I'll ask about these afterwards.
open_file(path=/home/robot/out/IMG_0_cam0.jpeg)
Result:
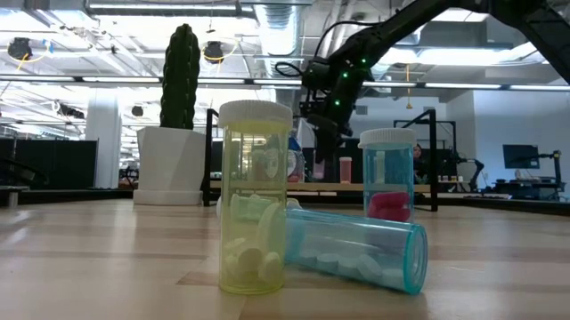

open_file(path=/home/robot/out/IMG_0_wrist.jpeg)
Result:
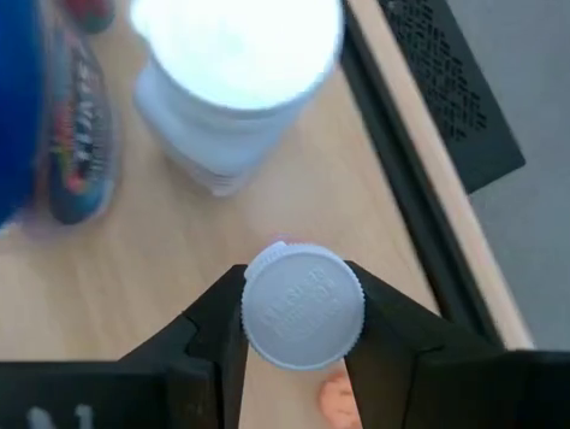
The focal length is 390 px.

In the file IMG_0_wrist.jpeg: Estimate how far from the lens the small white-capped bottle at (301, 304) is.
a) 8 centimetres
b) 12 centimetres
a)
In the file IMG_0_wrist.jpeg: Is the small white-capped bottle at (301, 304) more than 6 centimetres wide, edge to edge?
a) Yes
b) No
b)
